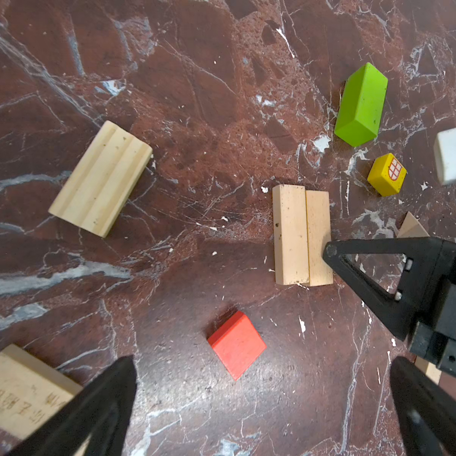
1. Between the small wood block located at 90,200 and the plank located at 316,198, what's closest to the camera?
The small wood block
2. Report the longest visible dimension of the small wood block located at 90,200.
2.4 inches
